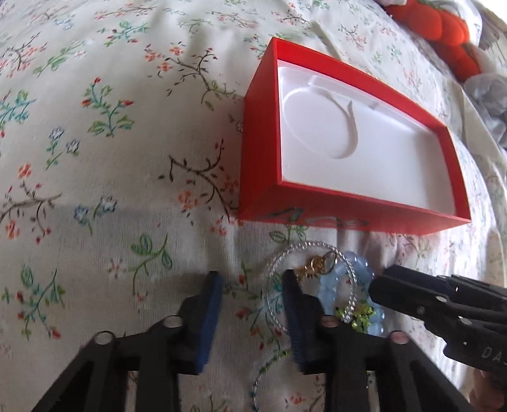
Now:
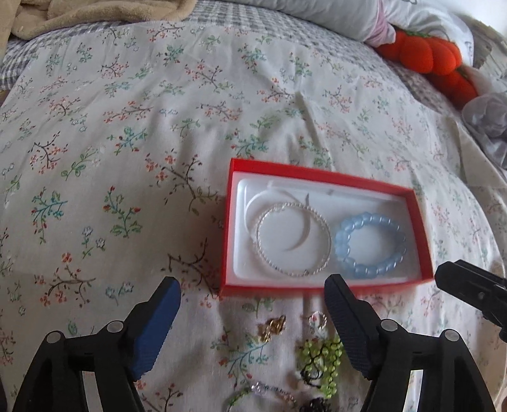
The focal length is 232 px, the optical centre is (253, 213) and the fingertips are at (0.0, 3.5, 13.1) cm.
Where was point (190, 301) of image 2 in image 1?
[196, 224]
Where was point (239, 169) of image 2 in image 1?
[279, 54]
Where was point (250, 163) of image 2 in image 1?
[293, 50]
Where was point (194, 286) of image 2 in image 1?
[202, 203]
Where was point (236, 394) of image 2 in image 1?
[263, 358]
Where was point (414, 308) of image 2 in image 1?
[438, 256]
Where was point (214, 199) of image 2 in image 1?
[231, 97]
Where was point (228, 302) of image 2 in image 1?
[250, 228]
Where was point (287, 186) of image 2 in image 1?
[329, 88]
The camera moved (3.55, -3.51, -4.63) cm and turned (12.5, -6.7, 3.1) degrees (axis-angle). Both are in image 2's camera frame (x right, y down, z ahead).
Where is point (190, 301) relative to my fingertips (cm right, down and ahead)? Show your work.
In image 1: (196, 224)
Lens distortion: too large to triangulate
Depth: about 16.5 cm
Right of the camera: about -4.9 cm
Down from the camera: about 6.8 cm
Offset = (right, down, depth) - fingertips = (-4.9, 6.8, 16.5) - (0.0, 3.5, 13.1) = (-4.9, 3.3, 3.4) cm
Would closing now pinch that exact spot? no
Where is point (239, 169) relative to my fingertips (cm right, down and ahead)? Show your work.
In image 1: (279, 54)
Lens distortion: large, but it has little effect on this depth
Corrected for the turn = (279, 54) rotated by (-12.5, 6.7, -3.1) degrees = (296, 116)
Shift in x = 296 - 239 = 57 px
Pixels from centre = 296 - 253 = 43 px
Depth = (focal length * move right - pixels from centre * move ahead) / shift = (232 * 3.55 - 43 * (-4.63)) / 57 = (823.6 - (-199.09)) / 57 = 1022.69 / 57 = 17.9 cm
Right of the camera = (x - centre x) * depth / focal length = (239 - 253) * 17.9 / 232 = -1.1 cm
Down from the camera = (y - centre y) * depth / focal length = (169 - 213) * 17.9 / 232 = -3.4 cm
Offset = (right, down, depth) - fingertips = (-1.1, -3.4, 17.9) - (0.0, 3.5, 13.1) = (-1.1, -6.9, 4.8) cm
Would closing now pinch that exact spot? no
